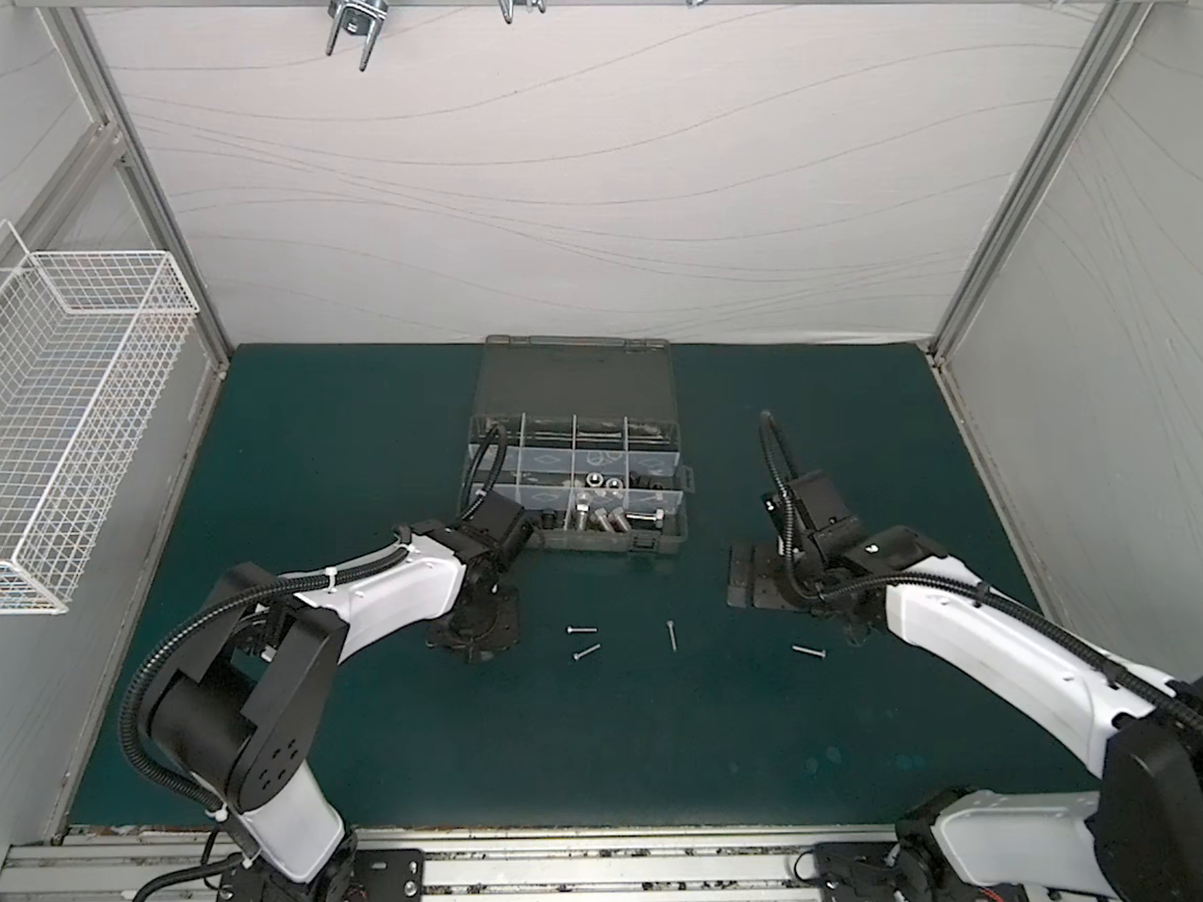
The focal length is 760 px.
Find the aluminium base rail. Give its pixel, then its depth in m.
(743, 895), 0.758 m
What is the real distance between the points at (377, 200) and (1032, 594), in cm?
101.8
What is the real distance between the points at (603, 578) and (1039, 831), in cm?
54.6
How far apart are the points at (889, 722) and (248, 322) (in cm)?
108.0
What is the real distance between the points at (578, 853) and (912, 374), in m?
0.891
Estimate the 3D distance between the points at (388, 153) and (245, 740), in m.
0.779
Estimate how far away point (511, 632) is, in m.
0.828
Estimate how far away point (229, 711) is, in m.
0.470
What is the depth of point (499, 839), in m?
0.798
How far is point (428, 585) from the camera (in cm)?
61.5
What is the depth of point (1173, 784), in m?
0.418
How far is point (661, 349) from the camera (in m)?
1.250
